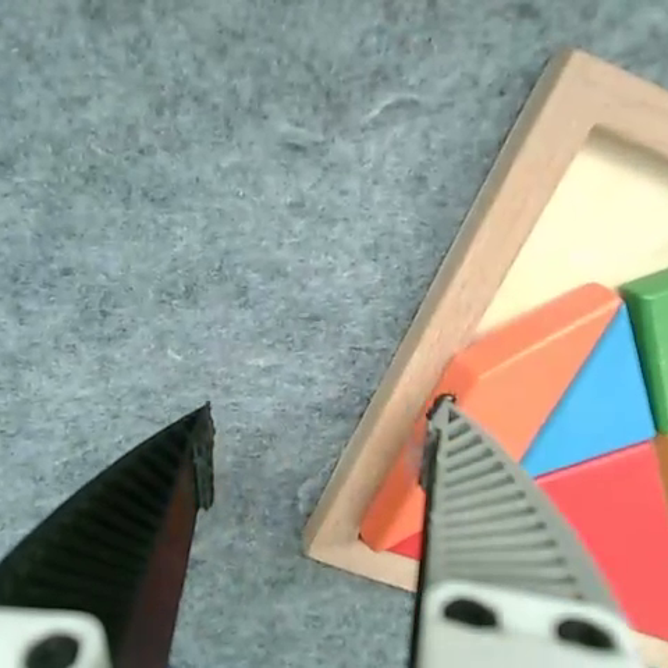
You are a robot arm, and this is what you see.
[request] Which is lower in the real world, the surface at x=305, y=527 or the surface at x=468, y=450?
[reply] the surface at x=305, y=527
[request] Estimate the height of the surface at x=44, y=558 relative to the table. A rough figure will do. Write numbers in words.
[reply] six centimetres
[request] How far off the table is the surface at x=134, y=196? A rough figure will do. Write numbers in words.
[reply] zero centimetres
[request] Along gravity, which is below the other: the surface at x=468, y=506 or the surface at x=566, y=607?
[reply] the surface at x=468, y=506
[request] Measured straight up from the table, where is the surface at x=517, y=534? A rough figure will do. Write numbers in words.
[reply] six centimetres
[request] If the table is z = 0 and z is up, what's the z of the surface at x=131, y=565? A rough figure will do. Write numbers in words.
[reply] six centimetres
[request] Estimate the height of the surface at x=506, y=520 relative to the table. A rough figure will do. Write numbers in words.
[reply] six centimetres
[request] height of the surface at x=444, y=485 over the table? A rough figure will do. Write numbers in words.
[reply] five centimetres
